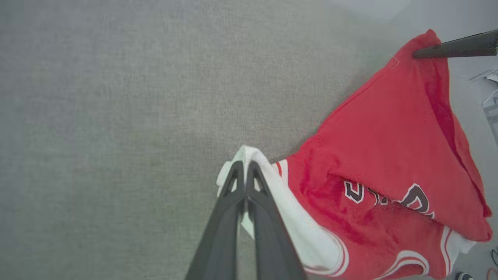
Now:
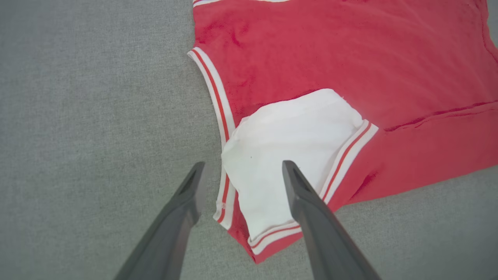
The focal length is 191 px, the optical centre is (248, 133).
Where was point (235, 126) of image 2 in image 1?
moved
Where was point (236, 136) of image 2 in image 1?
moved
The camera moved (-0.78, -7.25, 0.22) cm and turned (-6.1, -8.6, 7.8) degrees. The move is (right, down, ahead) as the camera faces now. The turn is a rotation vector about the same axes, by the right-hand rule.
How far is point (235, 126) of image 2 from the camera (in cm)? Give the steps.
In image 1: it moved, so can't triangulate
Depth: about 18.5 cm
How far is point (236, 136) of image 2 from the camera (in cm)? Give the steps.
In image 1: it moved, so can't triangulate
Depth: about 17.2 cm
